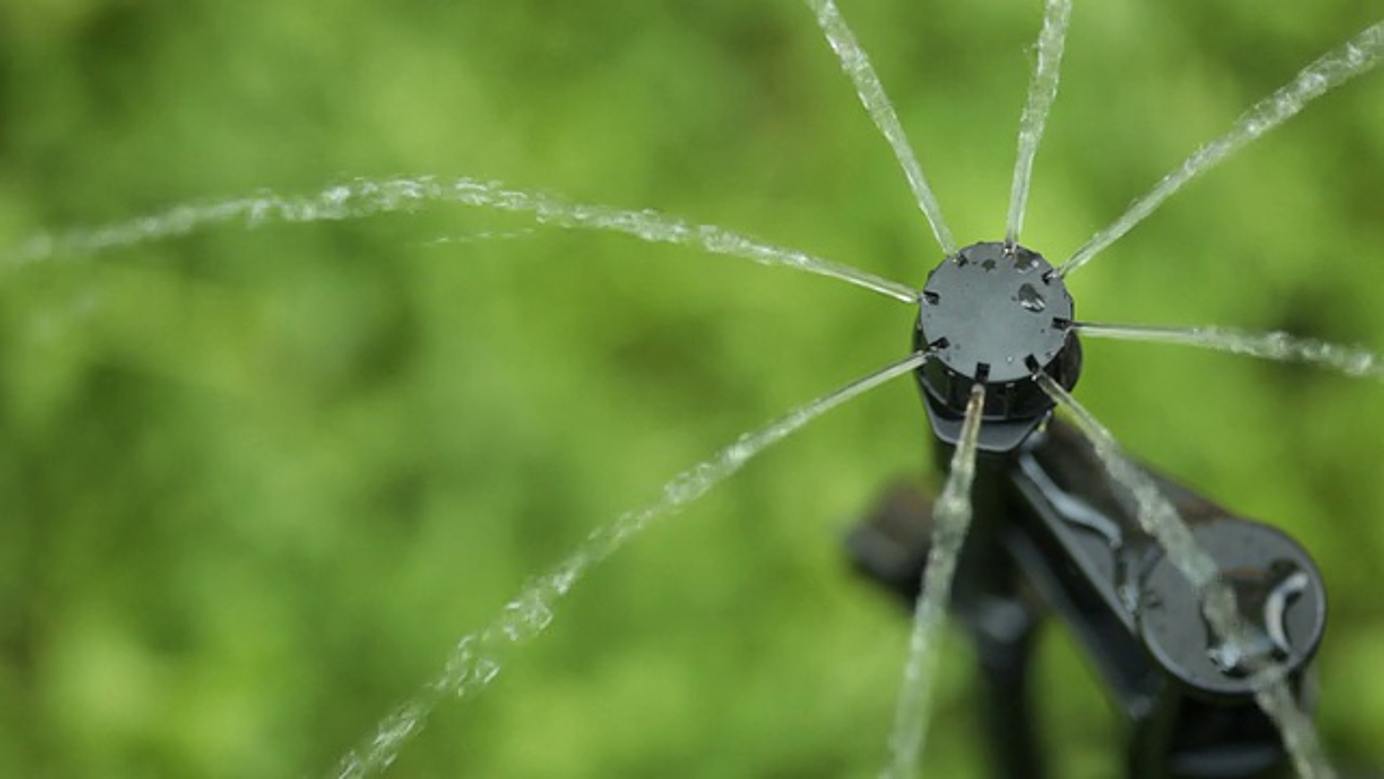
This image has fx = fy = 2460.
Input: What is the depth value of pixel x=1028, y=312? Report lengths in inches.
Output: Depth: 10.8 in.
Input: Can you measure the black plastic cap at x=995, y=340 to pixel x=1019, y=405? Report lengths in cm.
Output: Straight line: 0.9 cm.
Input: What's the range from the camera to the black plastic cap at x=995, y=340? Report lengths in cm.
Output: Maybe 27.3 cm.
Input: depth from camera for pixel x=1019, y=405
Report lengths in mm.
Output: Close to 277 mm.
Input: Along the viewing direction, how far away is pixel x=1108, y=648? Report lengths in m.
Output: Looks like 0.323 m.
